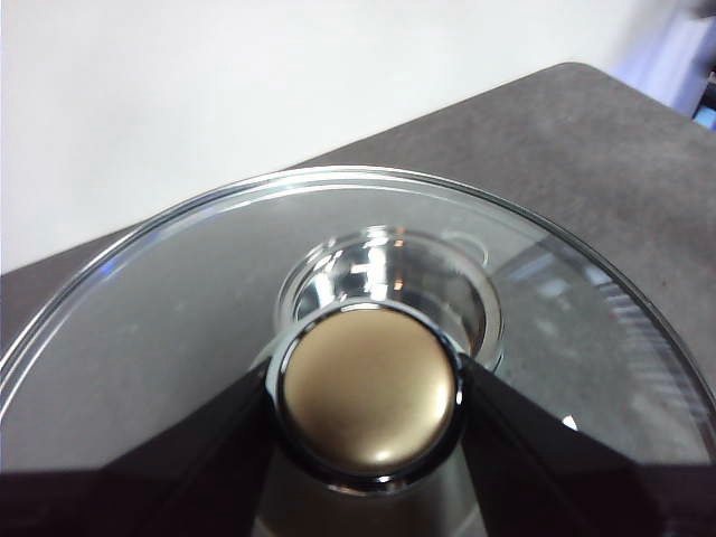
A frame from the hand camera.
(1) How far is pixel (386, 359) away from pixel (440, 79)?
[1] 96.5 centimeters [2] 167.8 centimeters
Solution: 1
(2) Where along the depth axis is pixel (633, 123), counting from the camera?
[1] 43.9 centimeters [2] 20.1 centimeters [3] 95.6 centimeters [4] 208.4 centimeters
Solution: 3
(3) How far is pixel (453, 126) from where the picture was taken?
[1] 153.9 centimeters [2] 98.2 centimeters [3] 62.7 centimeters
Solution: 2
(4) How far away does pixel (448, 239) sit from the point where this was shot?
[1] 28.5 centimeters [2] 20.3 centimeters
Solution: 2
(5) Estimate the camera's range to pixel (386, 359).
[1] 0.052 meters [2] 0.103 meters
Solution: 2
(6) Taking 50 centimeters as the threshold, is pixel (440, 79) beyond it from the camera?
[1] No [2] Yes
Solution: 2
